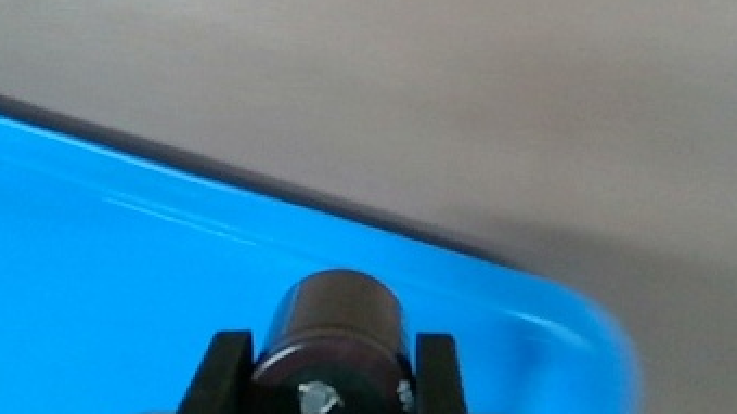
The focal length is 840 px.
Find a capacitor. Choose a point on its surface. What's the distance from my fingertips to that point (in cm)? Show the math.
Where the fingertips would meet: at (331, 411), depth ≈ 16.4 cm
Capacitor: at (330, 399), depth ≈ 13.8 cm
Ahead = object depth - fingertip depth = 13.8 - 16.4 = -2.6 cm
Right of the fingertips ≈ 0.1 cm
Down from the fingertips ≈ -1.2 cm
Straight-line distance = sqrt(ahead^2 + right^2 + down^2) = sqrt((-2.6)^2 + 0.1^2 + (-1.2)^2) = 2.9 cm
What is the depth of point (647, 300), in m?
0.300
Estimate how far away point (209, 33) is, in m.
0.299
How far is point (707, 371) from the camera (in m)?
0.301
